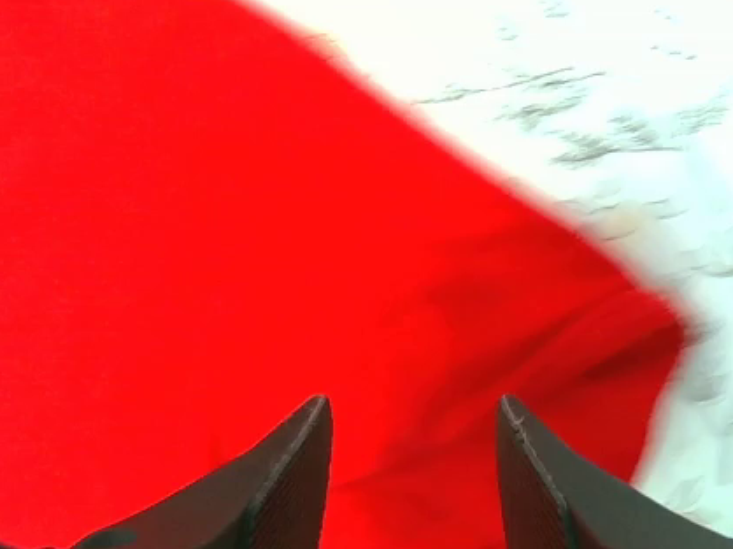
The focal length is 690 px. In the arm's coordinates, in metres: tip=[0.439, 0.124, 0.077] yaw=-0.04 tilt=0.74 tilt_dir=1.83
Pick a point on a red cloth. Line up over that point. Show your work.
Red cloth: pixel (146, 230)
Going straight down, the gripper lands at: (462, 357)
Error right in the image: about -0.108 m
Error up in the image: about 0.035 m
Image right, in the arm's axes = (cos(yaw), sin(yaw)) = (cos(-0.04), sin(-0.04)) = (0.999, -0.040)
Image up, in the arm's axes = (-sin(yaw), cos(yaw)) = (0.040, 0.999)
Move = error right * image right + error up * image up = -0.108 * (0.999, -0.040) + 0.035 * (0.040, 0.999) = (-0.106, 0.039) m
Target = tip + move = (0.439, 0.124) + (-0.106, 0.039) = (0.333, 0.163) m
Length of the move = sqrt((-0.106)^2 + 0.039^2) = 0.113 m
Lined up already (within 0.02 m)? 0.113 >= 0.02, so no
